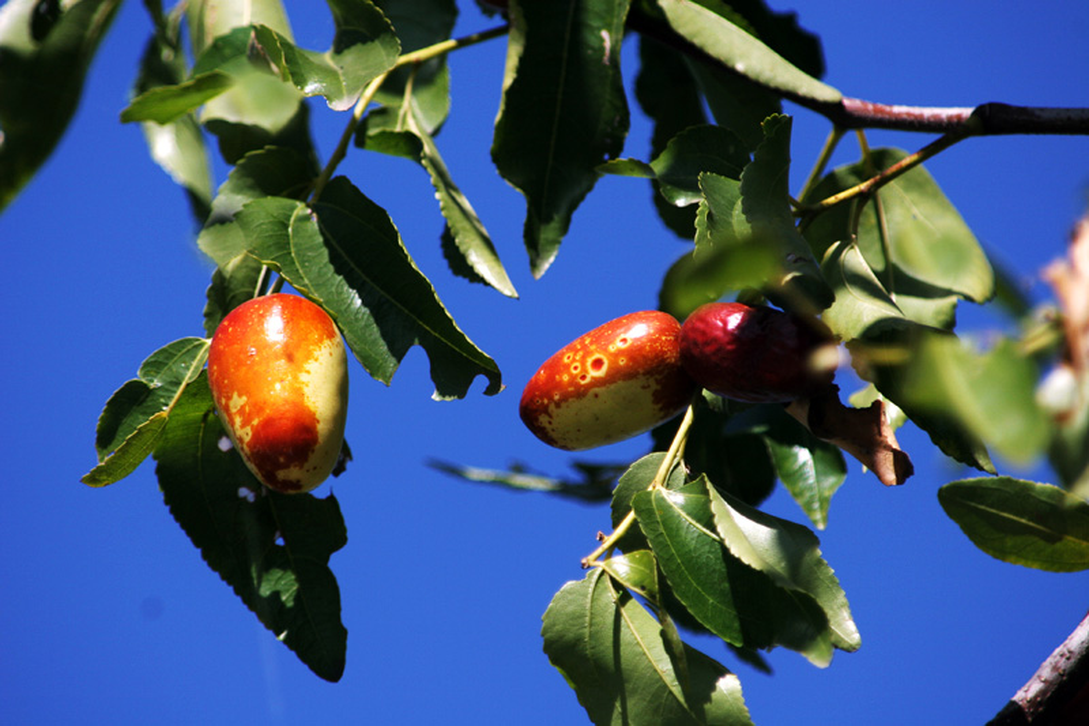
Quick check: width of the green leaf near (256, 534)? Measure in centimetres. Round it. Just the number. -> 2
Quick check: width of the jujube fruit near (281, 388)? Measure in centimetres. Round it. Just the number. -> 2
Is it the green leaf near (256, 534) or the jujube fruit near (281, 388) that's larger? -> green leaf
